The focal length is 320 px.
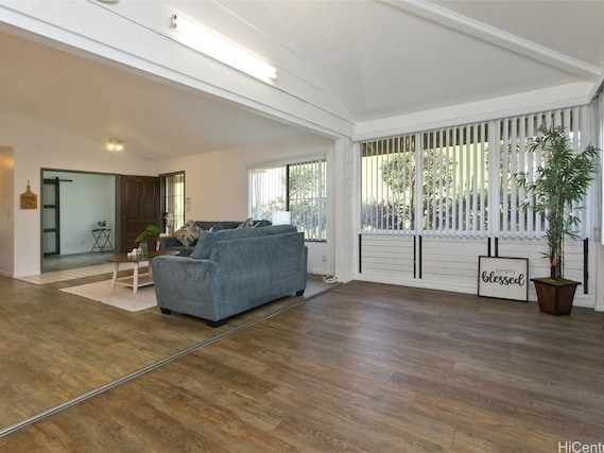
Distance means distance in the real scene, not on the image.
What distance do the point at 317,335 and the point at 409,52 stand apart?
327 cm

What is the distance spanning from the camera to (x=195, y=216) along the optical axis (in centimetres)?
768

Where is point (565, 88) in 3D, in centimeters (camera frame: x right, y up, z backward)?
(305, 160, -363)

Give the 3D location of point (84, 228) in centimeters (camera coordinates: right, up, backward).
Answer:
(-622, -6, -913)

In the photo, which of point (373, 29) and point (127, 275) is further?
point (127, 275)

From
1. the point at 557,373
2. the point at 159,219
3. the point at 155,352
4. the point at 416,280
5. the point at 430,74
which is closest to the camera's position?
the point at 557,373

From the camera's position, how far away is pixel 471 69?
11.9 ft

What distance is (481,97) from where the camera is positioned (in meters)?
4.05

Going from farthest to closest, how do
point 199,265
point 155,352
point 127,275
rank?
point 127,275
point 199,265
point 155,352

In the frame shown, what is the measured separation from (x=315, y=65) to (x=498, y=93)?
2342 millimetres

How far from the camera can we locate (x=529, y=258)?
13.0 ft

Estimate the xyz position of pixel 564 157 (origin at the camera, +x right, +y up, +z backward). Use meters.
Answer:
(2.72, 0.72, -3.26)

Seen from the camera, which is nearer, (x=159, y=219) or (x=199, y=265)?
(x=199, y=265)

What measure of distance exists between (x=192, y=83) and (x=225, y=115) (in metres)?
2.75

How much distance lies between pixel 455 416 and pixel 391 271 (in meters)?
3.32

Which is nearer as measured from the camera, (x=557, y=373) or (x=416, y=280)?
(x=557, y=373)

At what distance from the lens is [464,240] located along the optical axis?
4376 mm

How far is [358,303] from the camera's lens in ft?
12.8

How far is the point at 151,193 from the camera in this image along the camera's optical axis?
8282 mm

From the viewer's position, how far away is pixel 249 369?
2.29 metres

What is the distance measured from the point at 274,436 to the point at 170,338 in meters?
1.65

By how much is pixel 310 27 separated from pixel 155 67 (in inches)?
77.1

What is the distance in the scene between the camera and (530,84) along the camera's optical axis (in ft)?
12.2
